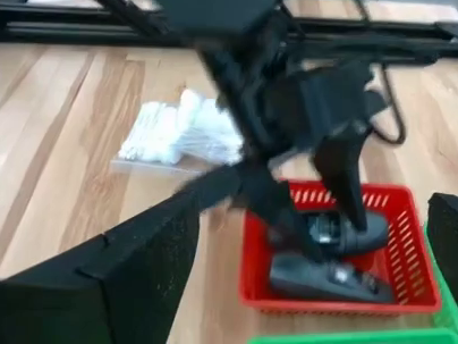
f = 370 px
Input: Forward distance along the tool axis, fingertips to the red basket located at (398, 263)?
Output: About 0.178 m along the axis.
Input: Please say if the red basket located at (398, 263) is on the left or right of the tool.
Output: Confirmed: right.
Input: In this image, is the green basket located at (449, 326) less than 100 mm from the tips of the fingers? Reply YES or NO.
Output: NO.
